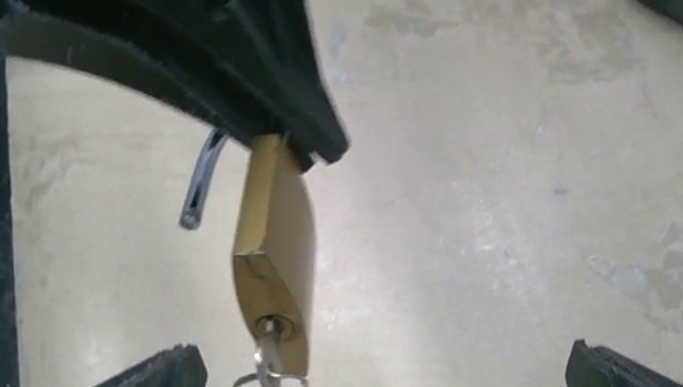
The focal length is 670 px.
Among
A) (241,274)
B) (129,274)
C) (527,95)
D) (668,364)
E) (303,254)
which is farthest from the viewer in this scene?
(527,95)

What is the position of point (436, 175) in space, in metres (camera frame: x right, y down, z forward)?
(0.068, -0.012, 0.471)

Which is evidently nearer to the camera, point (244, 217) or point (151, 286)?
point (244, 217)

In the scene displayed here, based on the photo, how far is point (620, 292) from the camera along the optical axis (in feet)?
1.364

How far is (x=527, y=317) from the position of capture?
41.3 cm

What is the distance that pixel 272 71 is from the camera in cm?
21.0

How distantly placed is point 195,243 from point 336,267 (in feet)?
0.321

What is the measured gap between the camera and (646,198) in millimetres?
449

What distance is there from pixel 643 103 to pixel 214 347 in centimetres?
35.6

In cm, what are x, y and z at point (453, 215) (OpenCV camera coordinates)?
(7.7, 1.5, 45.4)

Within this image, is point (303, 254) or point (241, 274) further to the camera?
point (303, 254)

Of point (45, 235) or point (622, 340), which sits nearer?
point (622, 340)

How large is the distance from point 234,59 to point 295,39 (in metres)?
0.040

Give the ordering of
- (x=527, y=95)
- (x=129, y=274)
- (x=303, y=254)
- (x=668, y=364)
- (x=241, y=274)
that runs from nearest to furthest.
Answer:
(x=241, y=274), (x=303, y=254), (x=668, y=364), (x=129, y=274), (x=527, y=95)

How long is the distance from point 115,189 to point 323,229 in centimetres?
15.3

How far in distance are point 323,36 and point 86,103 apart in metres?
0.191

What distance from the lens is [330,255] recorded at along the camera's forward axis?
0.445 meters

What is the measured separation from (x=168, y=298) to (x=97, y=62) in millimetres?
270

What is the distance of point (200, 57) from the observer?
206 millimetres

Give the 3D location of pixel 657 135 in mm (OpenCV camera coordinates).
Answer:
(233, -42, 474)

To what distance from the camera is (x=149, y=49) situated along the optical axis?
0.197 m

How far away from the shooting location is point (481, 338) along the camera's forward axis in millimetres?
408

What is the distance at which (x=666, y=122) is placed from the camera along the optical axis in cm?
48.0
